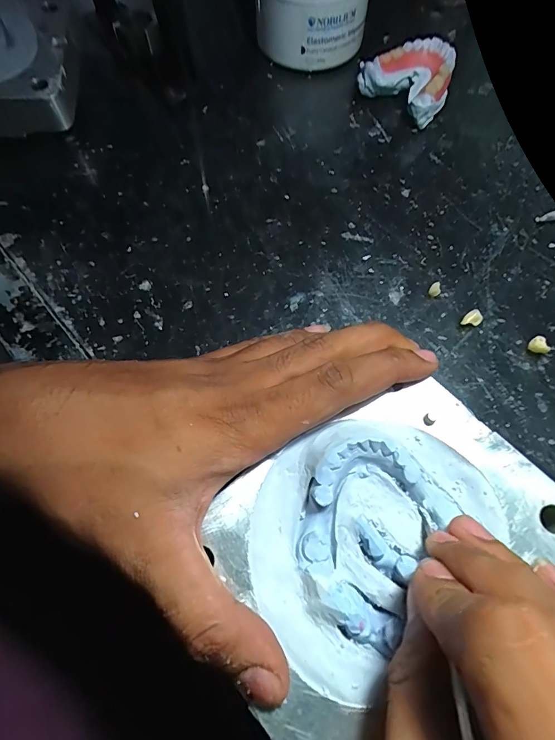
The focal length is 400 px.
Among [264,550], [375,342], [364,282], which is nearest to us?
[264,550]

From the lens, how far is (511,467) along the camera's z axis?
16.6cm

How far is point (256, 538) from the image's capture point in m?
0.157

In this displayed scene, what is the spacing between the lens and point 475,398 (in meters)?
0.216

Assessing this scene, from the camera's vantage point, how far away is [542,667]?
0.267 feet

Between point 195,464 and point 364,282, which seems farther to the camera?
point 364,282

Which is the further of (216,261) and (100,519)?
(216,261)

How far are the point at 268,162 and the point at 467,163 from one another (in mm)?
144

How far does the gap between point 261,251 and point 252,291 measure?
30 millimetres

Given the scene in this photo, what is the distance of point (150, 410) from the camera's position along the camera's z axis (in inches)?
5.83

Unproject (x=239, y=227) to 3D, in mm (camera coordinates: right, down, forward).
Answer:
(-25, -94, 265)

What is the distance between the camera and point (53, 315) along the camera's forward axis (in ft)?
0.796

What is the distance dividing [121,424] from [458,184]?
273 mm

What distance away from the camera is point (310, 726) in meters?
0.132

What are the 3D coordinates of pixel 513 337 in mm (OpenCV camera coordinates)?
(137, -19, 232)

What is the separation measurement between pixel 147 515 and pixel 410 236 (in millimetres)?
226

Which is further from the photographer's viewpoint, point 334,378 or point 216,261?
point 216,261

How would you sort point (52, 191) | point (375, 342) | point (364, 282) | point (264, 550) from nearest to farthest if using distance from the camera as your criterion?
point (264, 550) < point (375, 342) < point (364, 282) < point (52, 191)

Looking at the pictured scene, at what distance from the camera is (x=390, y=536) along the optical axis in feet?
0.522

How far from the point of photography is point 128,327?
9.29 inches

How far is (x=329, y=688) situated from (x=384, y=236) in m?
0.239

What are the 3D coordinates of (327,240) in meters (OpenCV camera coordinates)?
(0.032, -0.084, 0.261)

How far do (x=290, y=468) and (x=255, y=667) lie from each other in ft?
0.225
